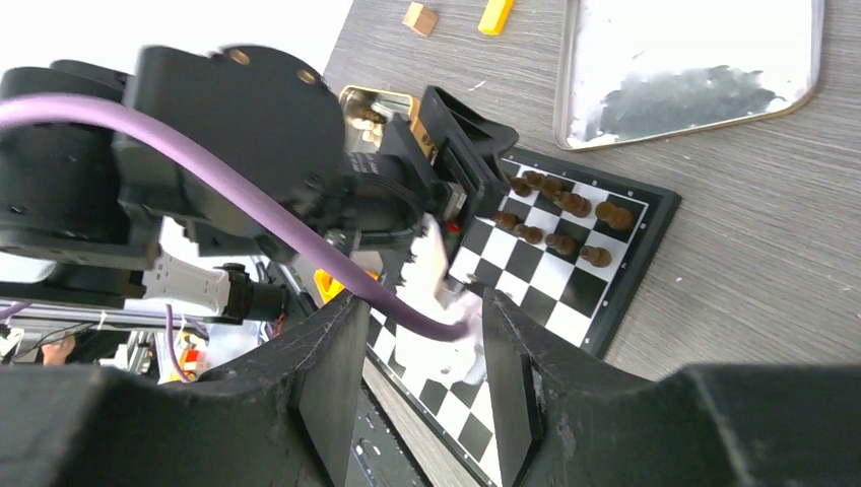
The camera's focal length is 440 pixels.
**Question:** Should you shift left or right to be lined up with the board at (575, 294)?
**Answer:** Right

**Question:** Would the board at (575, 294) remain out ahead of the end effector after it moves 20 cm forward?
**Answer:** No

